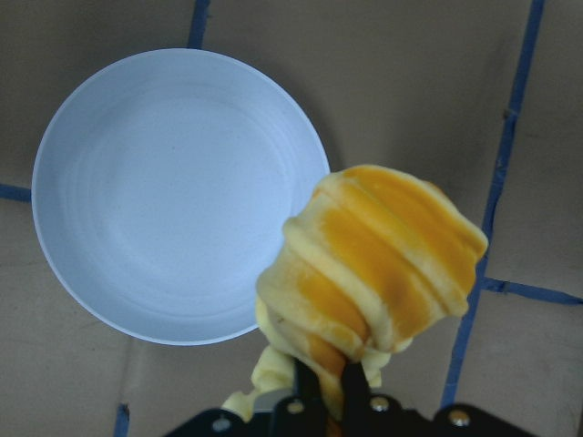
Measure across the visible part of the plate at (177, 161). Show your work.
Actual size ≈ 19.6 cm
Edge pixels: (106, 323), (230, 58)
Size in pixels = √((230 − 106)² + (323 − 58)²) = 293 px
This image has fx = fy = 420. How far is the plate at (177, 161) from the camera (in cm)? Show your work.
Distance from the camera = focal length × actual size / size in pixels = 420 × 19.6 / 293 = 28.1 cm
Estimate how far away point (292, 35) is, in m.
0.308
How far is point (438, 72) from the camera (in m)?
0.317
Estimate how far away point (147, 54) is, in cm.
27.4
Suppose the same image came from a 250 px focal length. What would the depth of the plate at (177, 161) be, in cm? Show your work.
Distance from the camera = focal length × actual size / size in pixels = 250 × 19.6 / 293 = 16.7 cm
